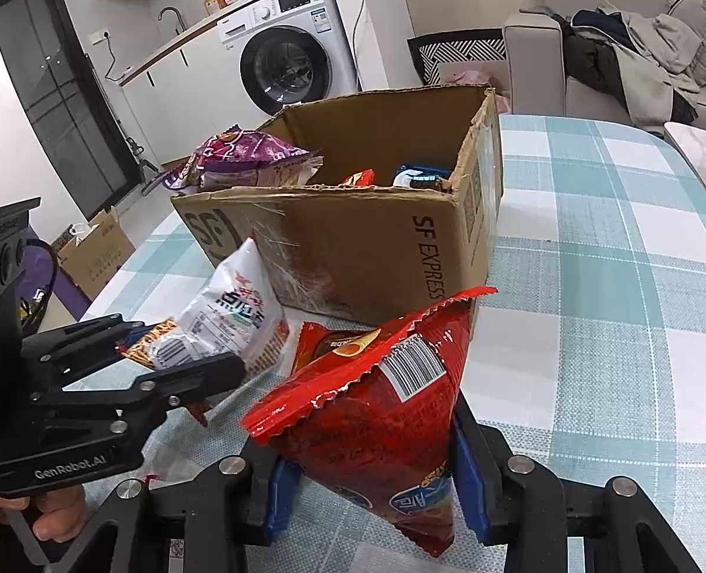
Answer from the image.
Query: Quick one: depth of pixel (x=123, y=141)? Report lengths in cm.
Result: Approx. 232.5 centimetres.
Query: Pixel (x=554, y=83) to pixel (x=300, y=497), how far? Report lengths in cm.
Result: Approx. 136.2 centimetres.
Query: What depth does the camera see pixel (x=614, y=430) at? Report lengths in cm.
Result: Approx. 14.4 centimetres.
Query: Tell me the distance between the camera and pixel (x=319, y=135). Report lengths in cm.
Result: Approx. 33.8 centimetres.
